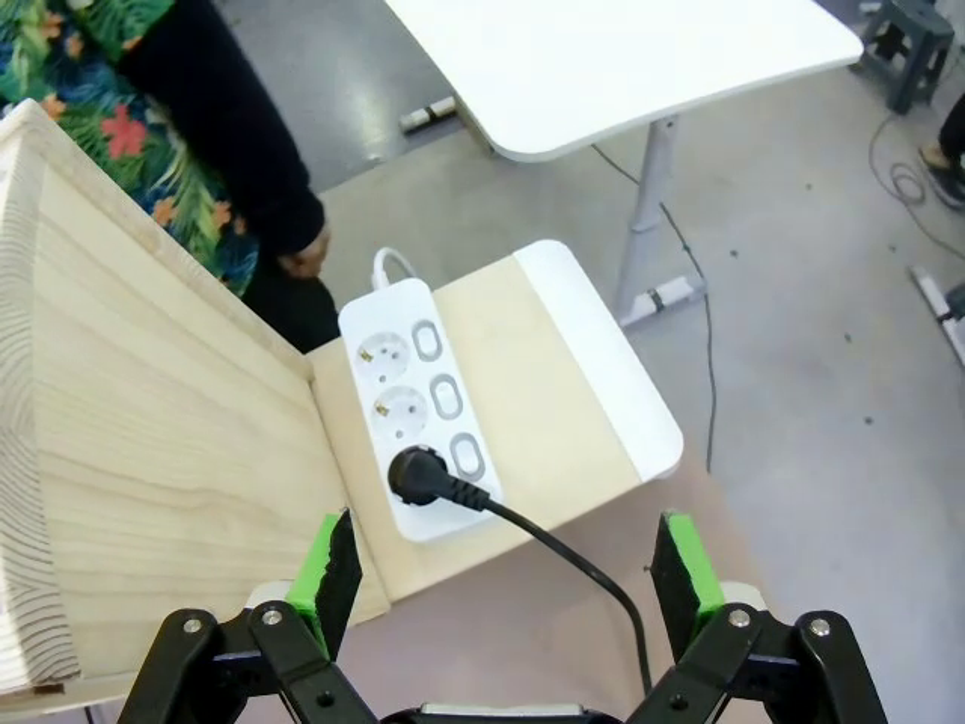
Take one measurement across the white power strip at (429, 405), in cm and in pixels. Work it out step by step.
Physical size ≈ 7.1 cm
Edges: (368, 427), (466, 392)
Size in the image = √((466 − 368)² + (427 − 392)²) = 104 px
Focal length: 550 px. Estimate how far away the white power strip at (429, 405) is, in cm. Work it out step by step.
Distance from the camera = focal length × physical size / size in the image = 550 × 7.1 / 104 = 37.5 cm
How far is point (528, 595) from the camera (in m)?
0.38
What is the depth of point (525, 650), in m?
0.37
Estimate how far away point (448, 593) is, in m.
0.39
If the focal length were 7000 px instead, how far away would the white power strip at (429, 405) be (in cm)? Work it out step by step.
Distance from the camera = focal length × physical size / size in the image = 7000 × 7.1 / 104 = 477.9 cm
